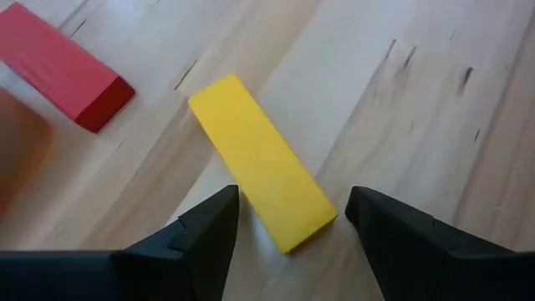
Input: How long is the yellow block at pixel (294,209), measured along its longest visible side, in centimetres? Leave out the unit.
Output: 6.7
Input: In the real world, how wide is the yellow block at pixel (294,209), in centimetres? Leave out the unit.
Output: 2.2
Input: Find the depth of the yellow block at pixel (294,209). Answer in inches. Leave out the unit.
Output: 3.6
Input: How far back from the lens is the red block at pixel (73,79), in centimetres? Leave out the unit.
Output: 10.9
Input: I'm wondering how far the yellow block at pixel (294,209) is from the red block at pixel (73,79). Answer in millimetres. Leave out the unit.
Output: 103
